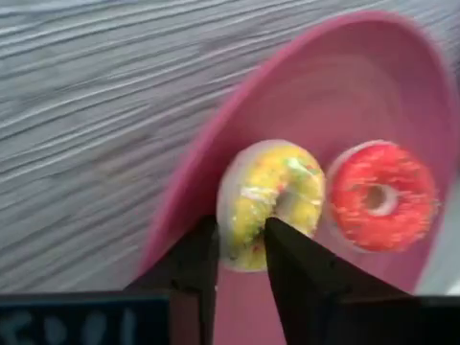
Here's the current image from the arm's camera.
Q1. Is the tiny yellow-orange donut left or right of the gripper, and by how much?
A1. right: 0.3 inches

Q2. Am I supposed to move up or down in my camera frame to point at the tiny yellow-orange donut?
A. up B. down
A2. A. up

